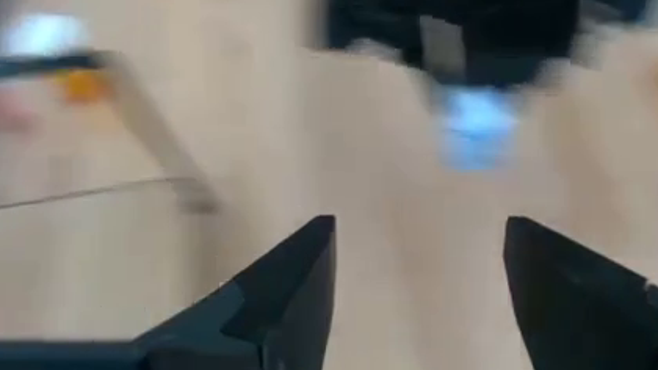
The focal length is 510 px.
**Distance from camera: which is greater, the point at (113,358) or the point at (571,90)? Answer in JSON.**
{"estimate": "point at (571,90)"}

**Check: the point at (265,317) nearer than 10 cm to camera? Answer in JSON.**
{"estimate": true}

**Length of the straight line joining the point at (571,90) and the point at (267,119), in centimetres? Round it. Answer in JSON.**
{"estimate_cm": 27}

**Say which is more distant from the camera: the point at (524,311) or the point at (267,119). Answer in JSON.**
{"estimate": "point at (267,119)"}

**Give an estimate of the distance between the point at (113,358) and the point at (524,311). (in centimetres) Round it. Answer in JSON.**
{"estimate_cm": 8}

